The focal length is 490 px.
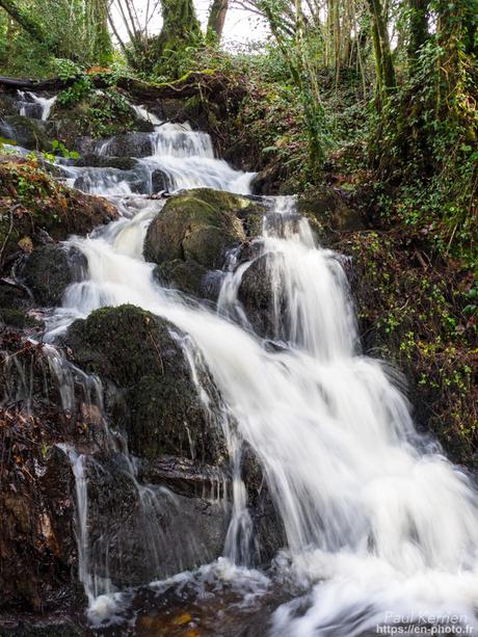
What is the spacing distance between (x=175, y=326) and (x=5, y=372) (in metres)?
1.60

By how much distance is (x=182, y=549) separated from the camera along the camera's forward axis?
340 centimetres

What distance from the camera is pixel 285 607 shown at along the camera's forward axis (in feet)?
10.1

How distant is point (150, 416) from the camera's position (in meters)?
3.78

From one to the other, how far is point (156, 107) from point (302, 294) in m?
9.99

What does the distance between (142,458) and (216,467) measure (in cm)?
57

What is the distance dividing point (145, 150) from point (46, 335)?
772 cm

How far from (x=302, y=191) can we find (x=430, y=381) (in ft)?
13.5

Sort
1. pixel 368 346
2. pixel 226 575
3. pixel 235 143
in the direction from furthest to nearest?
pixel 235 143, pixel 368 346, pixel 226 575

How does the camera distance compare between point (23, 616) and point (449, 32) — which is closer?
point (23, 616)

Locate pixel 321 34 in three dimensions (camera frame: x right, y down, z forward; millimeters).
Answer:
(2270, -7795, 13430)

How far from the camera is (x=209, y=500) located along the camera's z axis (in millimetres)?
3637

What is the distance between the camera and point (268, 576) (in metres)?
3.39

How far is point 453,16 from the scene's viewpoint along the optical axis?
19.2 ft

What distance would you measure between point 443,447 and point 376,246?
263 cm

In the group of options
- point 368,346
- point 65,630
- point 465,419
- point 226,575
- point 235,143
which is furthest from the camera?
point 235,143

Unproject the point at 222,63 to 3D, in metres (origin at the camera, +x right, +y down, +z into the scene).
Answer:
(-0.44, -6.96, 13.37)

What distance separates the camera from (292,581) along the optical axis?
3338 millimetres

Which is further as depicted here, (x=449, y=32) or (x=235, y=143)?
(x=235, y=143)

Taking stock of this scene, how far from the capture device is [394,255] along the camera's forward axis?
6273 millimetres

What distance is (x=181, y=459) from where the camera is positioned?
3721 mm

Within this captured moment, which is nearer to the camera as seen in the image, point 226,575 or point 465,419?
point 226,575

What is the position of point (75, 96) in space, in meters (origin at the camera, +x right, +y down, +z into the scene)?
(-3.93, -5.34, 11.73)
